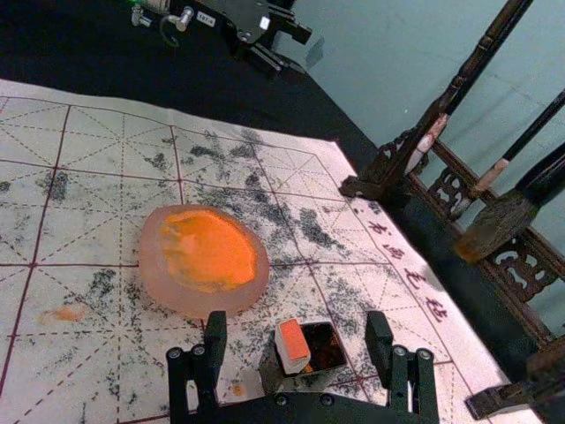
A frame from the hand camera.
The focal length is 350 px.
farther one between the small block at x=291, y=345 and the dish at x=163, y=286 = The dish
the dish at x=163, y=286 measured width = 9.2 cm
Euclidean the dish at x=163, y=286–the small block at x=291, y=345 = 10.4 cm
